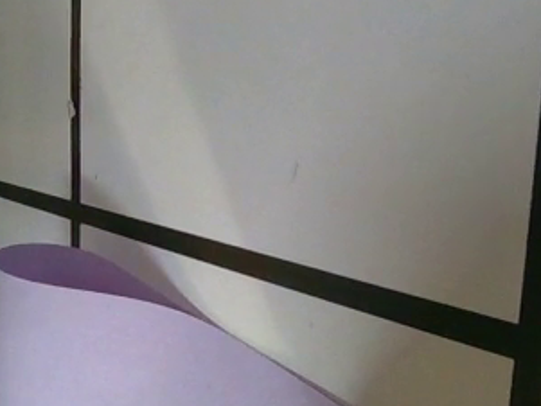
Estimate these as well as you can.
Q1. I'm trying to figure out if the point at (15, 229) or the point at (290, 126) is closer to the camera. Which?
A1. the point at (290, 126)

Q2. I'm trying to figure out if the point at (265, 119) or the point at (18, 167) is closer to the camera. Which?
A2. the point at (265, 119)

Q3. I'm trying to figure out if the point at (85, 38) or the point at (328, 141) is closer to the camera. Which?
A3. the point at (328, 141)

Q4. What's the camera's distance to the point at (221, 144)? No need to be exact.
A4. 0.11 m

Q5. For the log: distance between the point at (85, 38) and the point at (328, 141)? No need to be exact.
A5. 0.07 m

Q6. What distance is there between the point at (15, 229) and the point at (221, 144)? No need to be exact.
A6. 0.08 m

